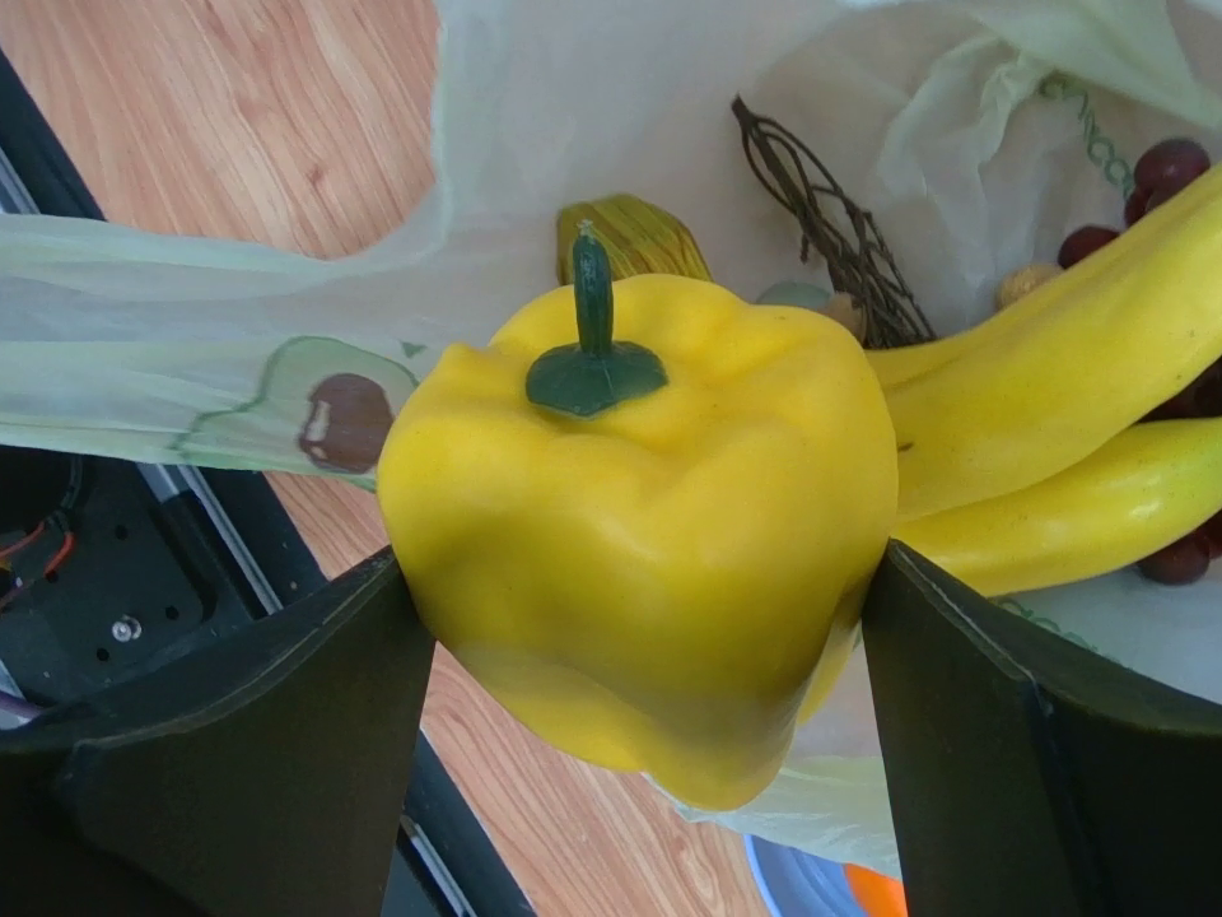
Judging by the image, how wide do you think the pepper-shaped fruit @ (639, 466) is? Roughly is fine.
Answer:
0.07 meters
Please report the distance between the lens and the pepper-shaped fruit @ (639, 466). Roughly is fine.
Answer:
0.10 meters
